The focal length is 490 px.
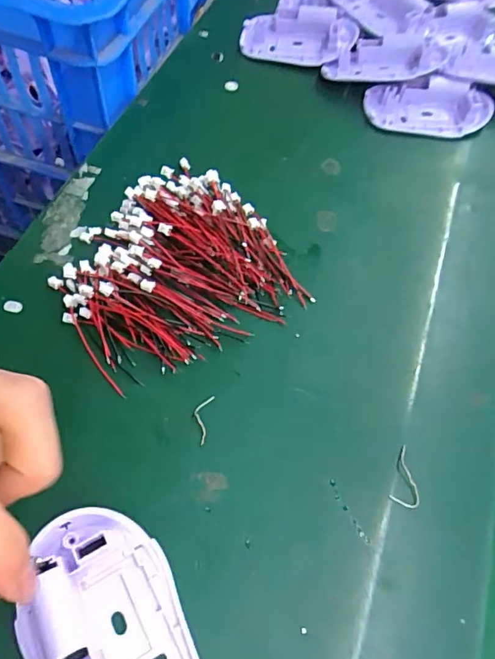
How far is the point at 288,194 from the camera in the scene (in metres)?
0.34

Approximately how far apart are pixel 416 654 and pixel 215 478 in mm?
114

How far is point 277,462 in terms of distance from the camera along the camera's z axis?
9.69 inches

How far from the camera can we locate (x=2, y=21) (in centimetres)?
31.6

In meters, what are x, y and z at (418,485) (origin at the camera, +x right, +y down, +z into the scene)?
(0.085, 0.077, 0.242)

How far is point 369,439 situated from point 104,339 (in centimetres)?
15.3

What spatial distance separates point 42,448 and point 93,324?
0.12m

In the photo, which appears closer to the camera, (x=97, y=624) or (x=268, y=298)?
(x=97, y=624)

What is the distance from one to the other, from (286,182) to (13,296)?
198 mm

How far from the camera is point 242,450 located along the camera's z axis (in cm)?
24.8

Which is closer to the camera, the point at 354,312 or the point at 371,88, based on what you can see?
the point at 354,312

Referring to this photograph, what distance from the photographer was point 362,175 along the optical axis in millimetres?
346

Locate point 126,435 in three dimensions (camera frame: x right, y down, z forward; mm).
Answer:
(-61, 54, 246)

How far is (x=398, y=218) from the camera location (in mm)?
328

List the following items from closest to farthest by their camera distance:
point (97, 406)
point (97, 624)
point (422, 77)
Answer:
point (97, 624), point (97, 406), point (422, 77)

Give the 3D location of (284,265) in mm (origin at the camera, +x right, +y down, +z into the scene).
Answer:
(23, -39, 300)

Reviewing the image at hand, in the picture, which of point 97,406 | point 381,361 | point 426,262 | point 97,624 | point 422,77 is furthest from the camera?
point 422,77

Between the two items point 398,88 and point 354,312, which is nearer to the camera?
point 354,312

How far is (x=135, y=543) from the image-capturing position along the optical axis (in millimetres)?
220

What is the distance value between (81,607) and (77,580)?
1.0 centimetres

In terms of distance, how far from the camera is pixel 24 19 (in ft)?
1.01

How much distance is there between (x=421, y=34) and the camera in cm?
38.3

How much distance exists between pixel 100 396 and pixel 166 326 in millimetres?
52
